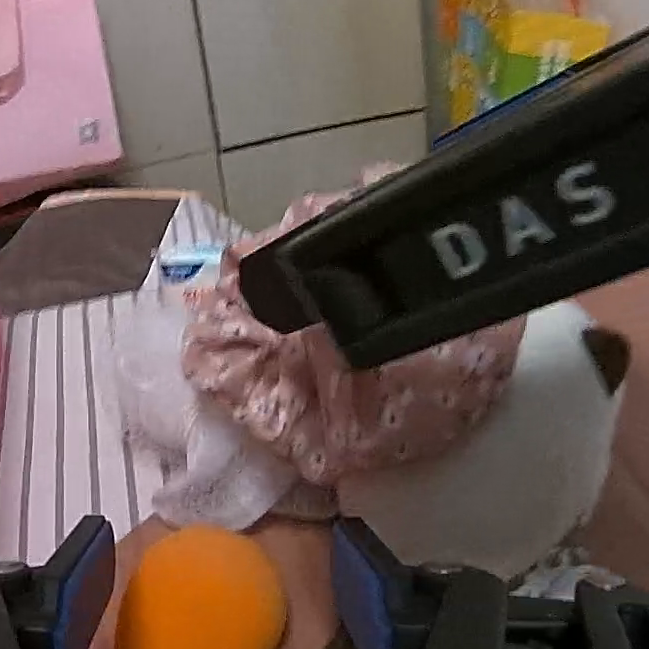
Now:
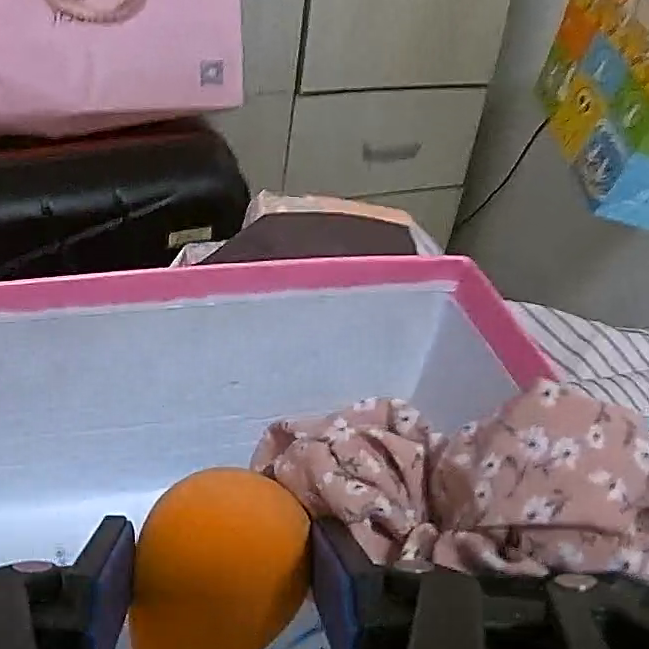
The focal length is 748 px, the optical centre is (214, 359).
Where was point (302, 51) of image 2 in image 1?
[212, 106]
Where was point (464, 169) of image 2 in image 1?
hidden
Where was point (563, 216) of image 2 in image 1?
hidden
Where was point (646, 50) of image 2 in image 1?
[491, 2]
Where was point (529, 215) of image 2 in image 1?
hidden
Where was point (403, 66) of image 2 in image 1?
[323, 103]
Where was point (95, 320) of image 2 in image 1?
out of view
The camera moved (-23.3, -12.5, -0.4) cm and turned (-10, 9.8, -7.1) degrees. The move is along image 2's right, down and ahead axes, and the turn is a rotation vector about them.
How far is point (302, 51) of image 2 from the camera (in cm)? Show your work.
Same point in image 1: (212, 106)
Lens distortion: too large to triangulate
Estimated depth ≈ 94.3 cm
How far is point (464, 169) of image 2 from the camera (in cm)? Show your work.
Same point in image 1: hidden, so can't triangulate
Estimated depth ≈ 119.6 cm
